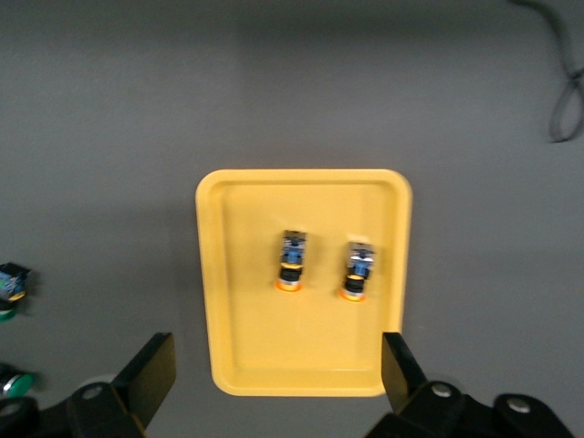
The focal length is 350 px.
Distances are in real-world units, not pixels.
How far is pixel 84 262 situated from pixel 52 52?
10.92 inches

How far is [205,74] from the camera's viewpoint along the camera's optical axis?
434mm

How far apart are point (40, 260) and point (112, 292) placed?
0.364ft

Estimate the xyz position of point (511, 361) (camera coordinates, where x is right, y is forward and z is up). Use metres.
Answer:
(0.328, 0.528, -0.214)

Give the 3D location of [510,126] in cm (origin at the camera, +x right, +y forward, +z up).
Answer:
(27.2, 44.0, 11.8)

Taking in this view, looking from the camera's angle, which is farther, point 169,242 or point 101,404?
point 169,242

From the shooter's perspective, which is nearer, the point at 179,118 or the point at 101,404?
the point at 101,404

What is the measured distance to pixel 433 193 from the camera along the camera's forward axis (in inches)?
18.30

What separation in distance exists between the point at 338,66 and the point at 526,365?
516 mm

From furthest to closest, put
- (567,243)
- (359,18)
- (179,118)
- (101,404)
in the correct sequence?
1. (567,243)
2. (179,118)
3. (359,18)
4. (101,404)

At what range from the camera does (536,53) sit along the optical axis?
41.8 cm

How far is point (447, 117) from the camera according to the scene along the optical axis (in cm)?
44.0

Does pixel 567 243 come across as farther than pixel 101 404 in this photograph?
Yes

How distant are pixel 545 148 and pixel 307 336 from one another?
1.340 ft

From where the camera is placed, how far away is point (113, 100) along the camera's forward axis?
0.445 metres

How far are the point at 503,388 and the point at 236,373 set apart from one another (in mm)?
412

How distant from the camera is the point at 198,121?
0.449 metres

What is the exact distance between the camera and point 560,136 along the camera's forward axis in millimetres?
442

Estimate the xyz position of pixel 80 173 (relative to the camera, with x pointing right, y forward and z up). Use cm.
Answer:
(-28.7, 47.1, 6.3)

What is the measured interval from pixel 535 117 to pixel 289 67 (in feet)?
1.024

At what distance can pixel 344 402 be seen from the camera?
556 mm

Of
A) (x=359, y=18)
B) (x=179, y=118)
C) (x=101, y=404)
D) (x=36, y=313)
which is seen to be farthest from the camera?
(x=36, y=313)

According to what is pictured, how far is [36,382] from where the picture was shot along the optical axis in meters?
0.559
